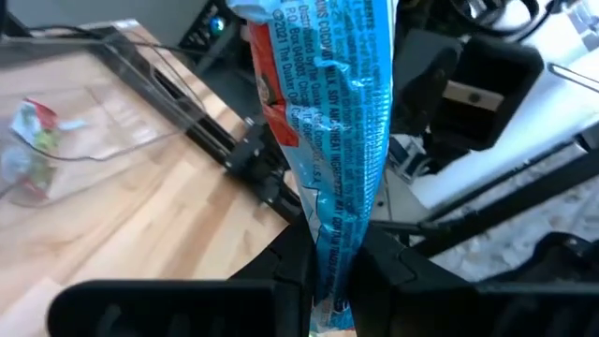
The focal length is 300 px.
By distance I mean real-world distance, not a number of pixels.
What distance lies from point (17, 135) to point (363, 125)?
0.443 m

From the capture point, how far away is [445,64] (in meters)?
0.165

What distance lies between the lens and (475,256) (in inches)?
93.89

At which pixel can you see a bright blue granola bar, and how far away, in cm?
(328, 132), 7.1 cm

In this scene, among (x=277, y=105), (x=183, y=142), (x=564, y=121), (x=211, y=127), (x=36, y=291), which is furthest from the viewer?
(x=564, y=121)

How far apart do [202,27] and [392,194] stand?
8.429ft

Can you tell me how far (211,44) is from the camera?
220.1 cm

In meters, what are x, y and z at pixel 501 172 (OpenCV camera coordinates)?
(2.195, 0.011, 3.305)

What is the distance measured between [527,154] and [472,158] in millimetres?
590

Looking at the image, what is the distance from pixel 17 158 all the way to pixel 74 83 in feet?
0.558

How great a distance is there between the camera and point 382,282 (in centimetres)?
6.3

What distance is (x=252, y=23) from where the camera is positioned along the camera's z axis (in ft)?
0.218

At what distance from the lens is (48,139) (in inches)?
14.93

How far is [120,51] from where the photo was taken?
0.551 meters

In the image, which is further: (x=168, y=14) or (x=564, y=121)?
(x=564, y=121)

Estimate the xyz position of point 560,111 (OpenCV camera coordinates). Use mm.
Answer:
(2932, -679, 3398)

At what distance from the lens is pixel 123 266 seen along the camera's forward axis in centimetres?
35.8

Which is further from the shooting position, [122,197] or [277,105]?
[122,197]
